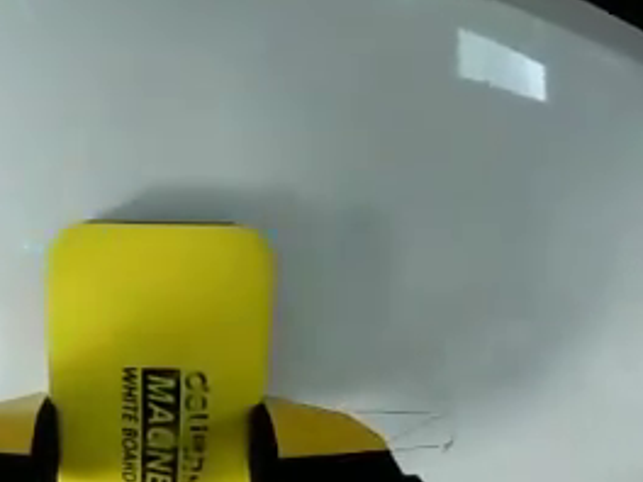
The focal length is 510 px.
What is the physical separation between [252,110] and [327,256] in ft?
0.149

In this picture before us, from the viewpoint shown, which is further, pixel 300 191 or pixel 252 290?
pixel 300 191

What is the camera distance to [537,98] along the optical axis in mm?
167

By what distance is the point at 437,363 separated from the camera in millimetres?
157

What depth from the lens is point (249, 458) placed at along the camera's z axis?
3.90 inches

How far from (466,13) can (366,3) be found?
0.038 metres

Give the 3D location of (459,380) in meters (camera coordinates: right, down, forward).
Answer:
(0.047, 0.045, 0.159)

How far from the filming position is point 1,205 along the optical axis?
0.118 m

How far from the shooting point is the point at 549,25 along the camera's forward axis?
17.0 cm

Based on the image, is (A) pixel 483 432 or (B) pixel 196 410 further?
(A) pixel 483 432

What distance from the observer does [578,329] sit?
6.90 inches

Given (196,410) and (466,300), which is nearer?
(196,410)

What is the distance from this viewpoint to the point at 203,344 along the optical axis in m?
0.099

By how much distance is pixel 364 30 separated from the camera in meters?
0.147

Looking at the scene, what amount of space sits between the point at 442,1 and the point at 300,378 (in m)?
0.125

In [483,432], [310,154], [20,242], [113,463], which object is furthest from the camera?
[483,432]

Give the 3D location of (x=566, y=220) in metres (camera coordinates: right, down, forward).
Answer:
(0.090, -0.005, 0.171)

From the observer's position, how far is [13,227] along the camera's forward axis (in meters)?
0.119

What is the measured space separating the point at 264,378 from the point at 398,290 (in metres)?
0.060

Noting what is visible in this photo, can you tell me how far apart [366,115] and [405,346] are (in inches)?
2.71

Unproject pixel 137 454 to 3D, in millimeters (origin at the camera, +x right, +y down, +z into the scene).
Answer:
(-35, 45, 95)

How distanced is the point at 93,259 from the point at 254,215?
0.054 m

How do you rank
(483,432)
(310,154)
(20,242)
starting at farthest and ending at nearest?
(483,432) > (310,154) > (20,242)
